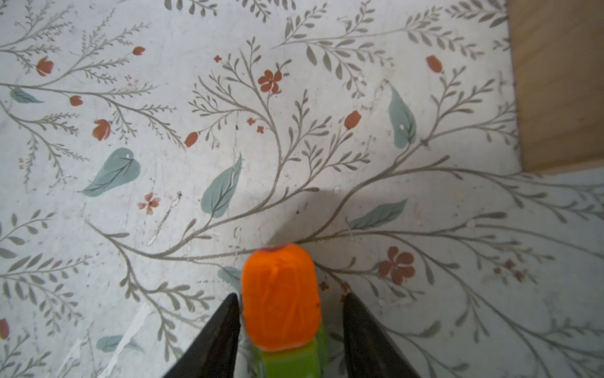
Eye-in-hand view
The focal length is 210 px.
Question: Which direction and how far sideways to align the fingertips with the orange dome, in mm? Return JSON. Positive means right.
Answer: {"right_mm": -3}

